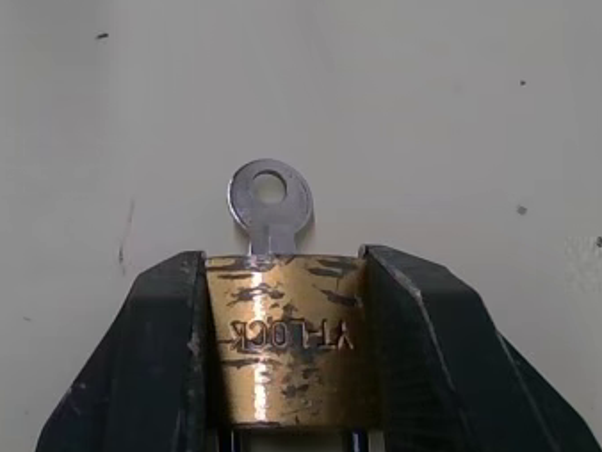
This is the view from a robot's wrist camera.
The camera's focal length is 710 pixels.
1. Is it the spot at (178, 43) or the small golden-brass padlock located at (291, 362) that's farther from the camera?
the spot at (178, 43)
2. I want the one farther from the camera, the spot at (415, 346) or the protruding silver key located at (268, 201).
the protruding silver key located at (268, 201)
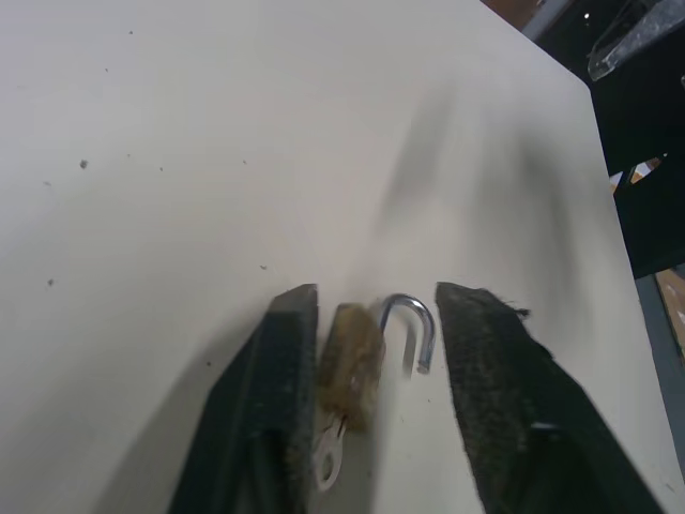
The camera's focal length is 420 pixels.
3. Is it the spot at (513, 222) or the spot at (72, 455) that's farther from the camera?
the spot at (513, 222)
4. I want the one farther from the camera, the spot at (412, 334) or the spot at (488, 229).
the spot at (488, 229)
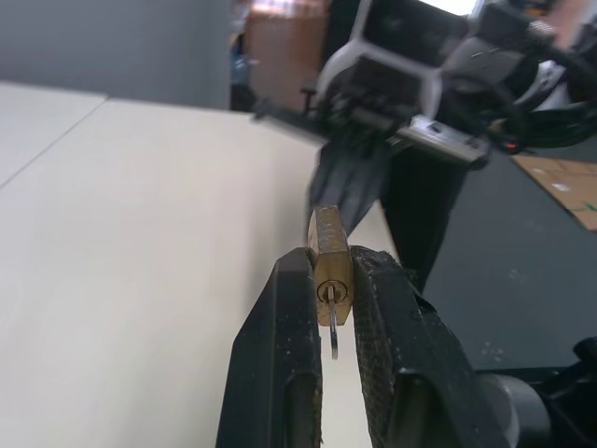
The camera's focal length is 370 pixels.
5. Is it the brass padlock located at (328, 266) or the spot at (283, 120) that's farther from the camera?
the spot at (283, 120)
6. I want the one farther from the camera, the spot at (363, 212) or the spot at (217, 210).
the spot at (217, 210)
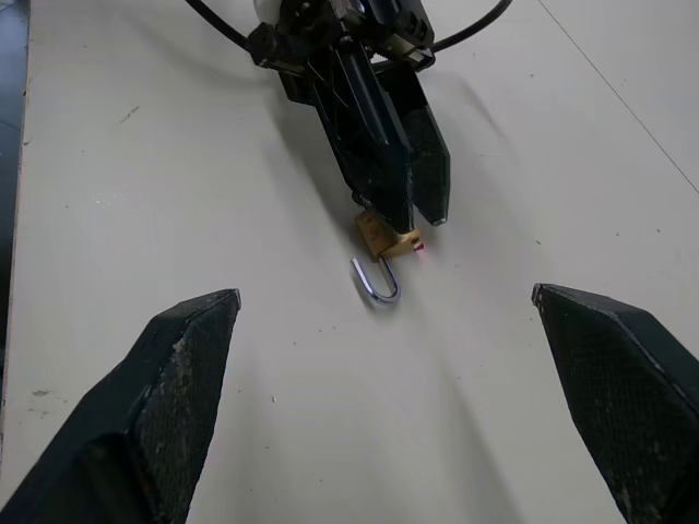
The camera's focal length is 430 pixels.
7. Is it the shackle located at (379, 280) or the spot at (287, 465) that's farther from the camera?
the shackle located at (379, 280)
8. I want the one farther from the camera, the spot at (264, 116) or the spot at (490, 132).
the spot at (490, 132)
